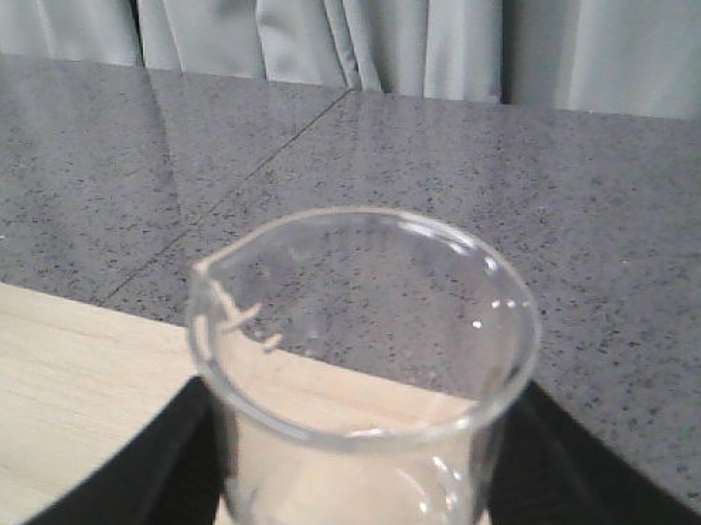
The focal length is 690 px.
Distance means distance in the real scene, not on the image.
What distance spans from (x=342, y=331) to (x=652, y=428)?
17.1 centimetres

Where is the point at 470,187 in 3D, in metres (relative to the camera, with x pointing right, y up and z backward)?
(0.070, 0.044, -0.400)

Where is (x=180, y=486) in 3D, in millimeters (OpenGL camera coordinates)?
(-21, -28, -89)

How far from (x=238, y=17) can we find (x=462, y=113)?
0.687 ft

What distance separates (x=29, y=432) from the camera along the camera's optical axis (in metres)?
0.233

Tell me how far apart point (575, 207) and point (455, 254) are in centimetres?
30.6

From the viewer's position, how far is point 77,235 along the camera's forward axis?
1.234 ft

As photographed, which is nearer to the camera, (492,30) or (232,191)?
(232,191)

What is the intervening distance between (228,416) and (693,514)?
53 mm

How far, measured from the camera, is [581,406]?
10.01 inches

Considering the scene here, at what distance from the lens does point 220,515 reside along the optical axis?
20.0 centimetres

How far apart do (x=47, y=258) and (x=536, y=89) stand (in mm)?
350

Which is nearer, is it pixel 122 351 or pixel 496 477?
pixel 496 477

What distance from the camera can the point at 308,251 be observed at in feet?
0.290

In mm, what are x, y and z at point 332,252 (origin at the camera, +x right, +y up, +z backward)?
(-2, 1, -90)

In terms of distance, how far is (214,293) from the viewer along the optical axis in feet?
0.280

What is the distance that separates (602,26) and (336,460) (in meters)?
0.445

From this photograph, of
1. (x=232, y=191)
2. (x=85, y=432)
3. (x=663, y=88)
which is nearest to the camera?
(x=85, y=432)

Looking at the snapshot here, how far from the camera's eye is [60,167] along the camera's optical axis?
1.475 feet

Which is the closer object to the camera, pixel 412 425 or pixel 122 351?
pixel 412 425

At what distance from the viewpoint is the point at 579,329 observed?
290mm

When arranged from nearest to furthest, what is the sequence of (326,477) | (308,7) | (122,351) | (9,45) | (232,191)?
(326,477)
(122,351)
(232,191)
(308,7)
(9,45)

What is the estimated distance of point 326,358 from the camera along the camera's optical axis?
4.96 inches
